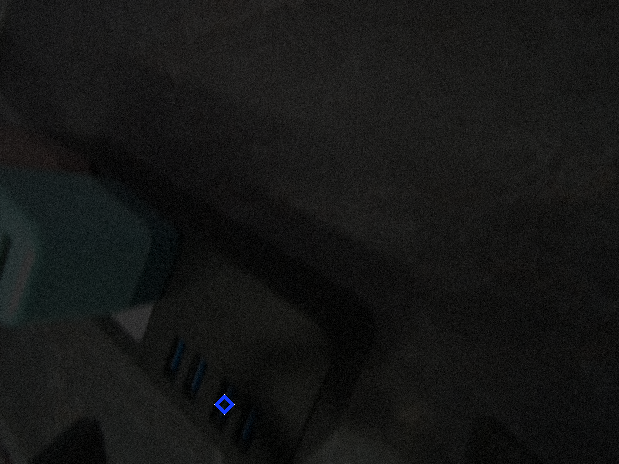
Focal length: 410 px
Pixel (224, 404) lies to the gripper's left.
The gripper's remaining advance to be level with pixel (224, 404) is 2.2 centimetres.
